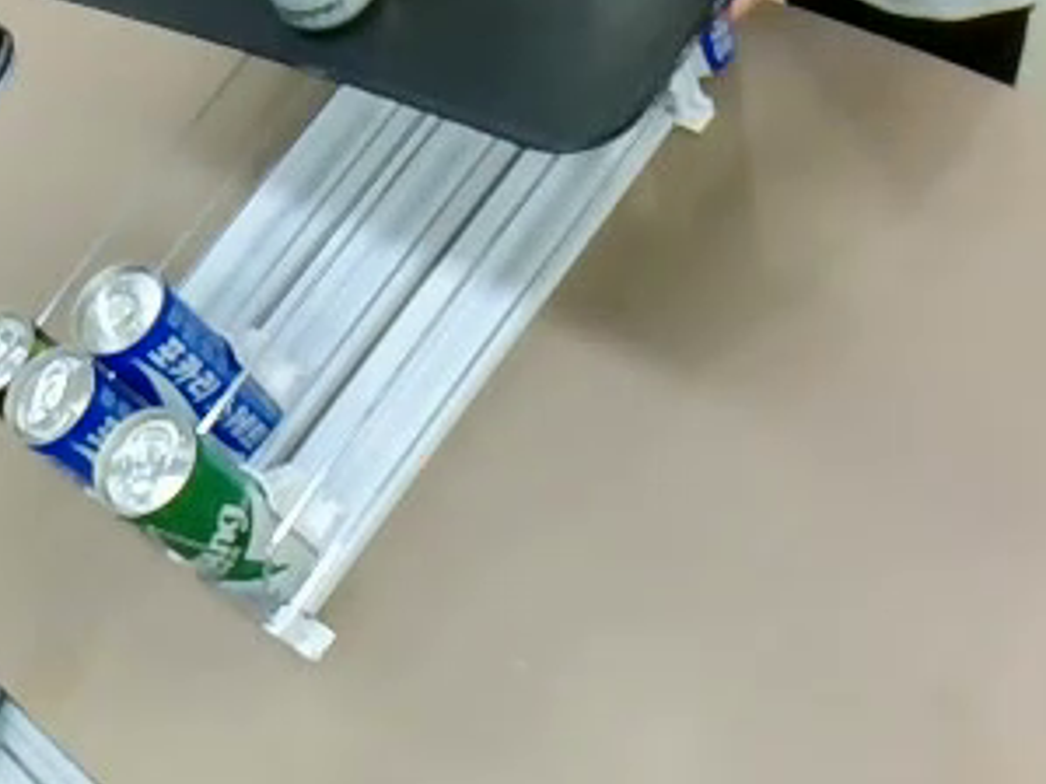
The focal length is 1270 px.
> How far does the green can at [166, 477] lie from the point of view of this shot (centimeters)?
54.6 cm
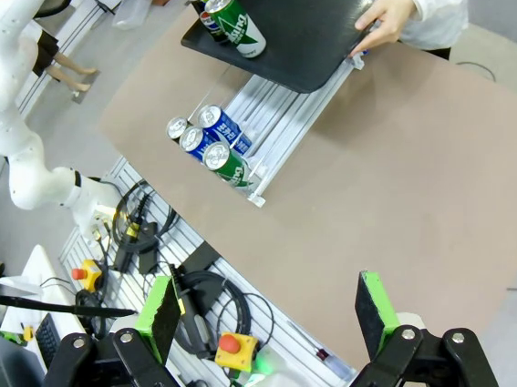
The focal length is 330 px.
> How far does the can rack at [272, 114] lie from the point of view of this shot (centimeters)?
71.3 cm
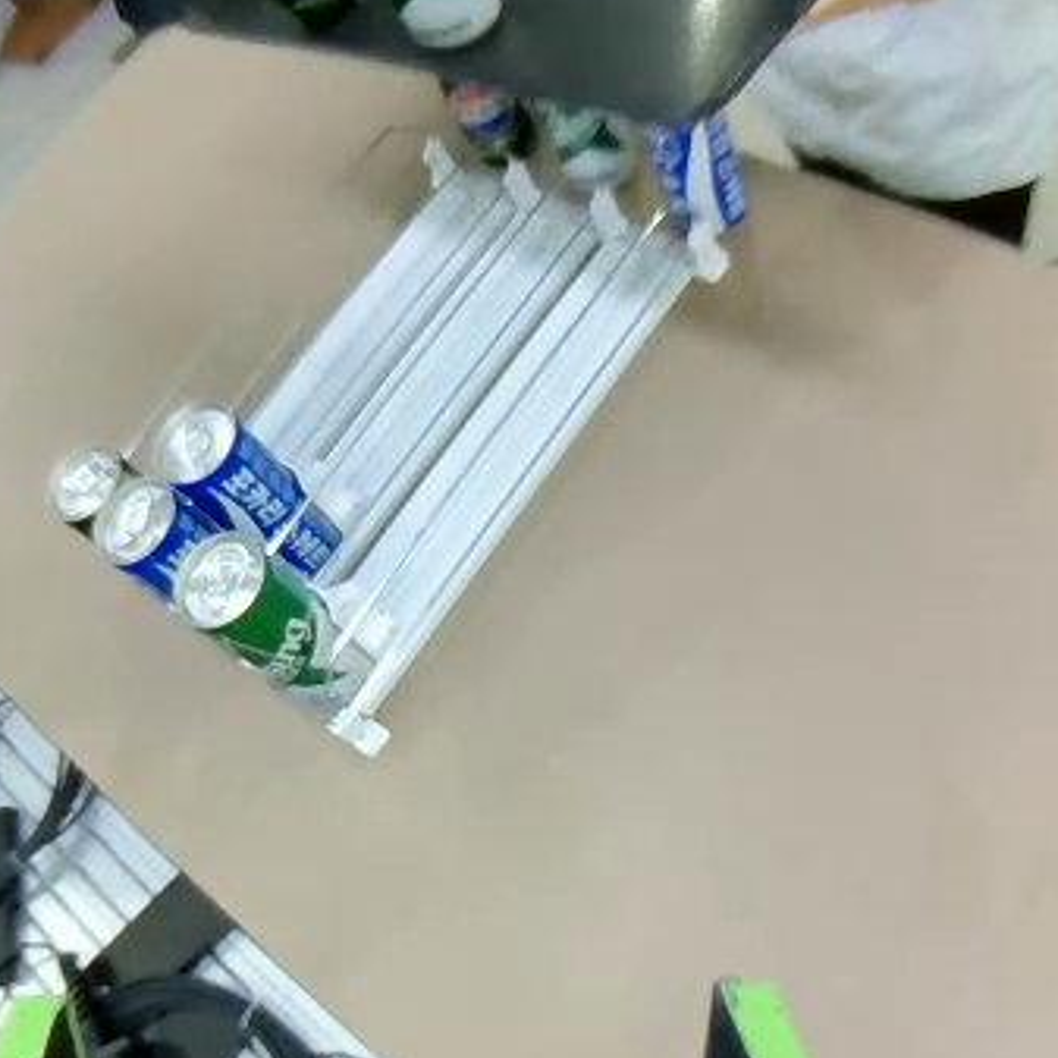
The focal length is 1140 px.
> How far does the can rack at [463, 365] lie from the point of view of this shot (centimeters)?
72.0 cm
